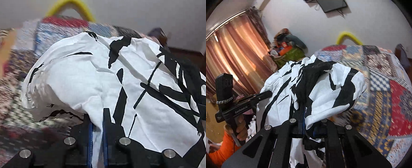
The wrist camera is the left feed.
Point (51,5) has a depth from the camera of one hundred eighteen centimetres.
From the viewpoint of this photo, point (27,115) is thirty-five centimetres away.
Measured from the camera, the farther of point (190,44) and point (136,77) is point (190,44).
